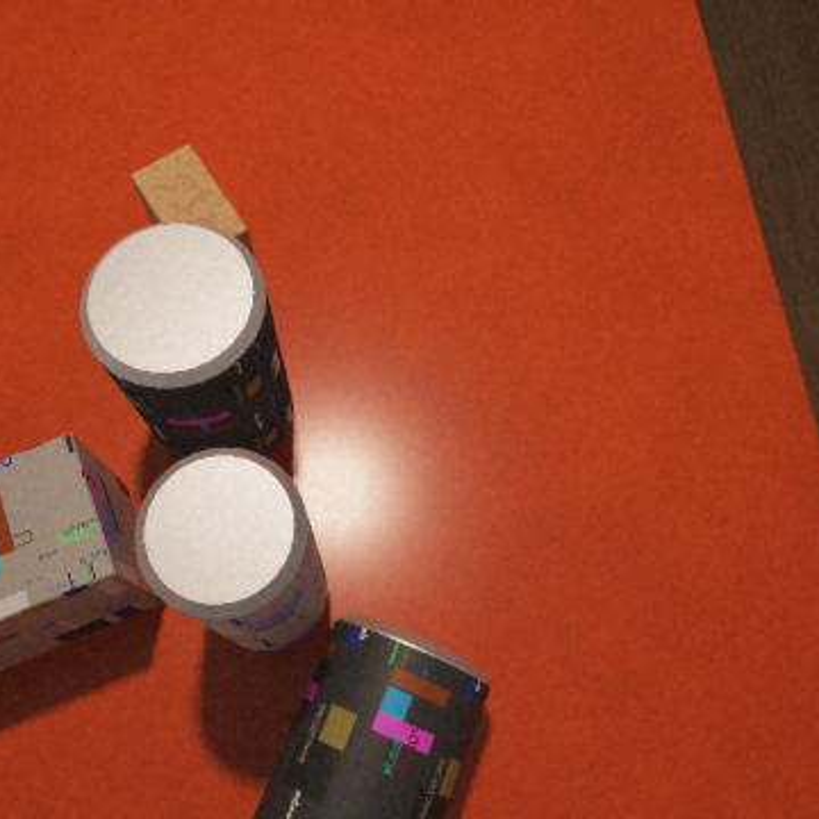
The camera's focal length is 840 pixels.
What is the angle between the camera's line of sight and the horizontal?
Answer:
70 degrees
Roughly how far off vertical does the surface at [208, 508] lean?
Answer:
90 degrees
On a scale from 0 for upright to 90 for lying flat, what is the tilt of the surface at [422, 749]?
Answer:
63 degrees
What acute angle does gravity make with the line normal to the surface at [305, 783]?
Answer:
35 degrees
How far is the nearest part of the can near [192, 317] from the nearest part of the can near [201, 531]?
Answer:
2.8 centimeters
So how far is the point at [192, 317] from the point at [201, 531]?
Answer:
7.9 centimeters
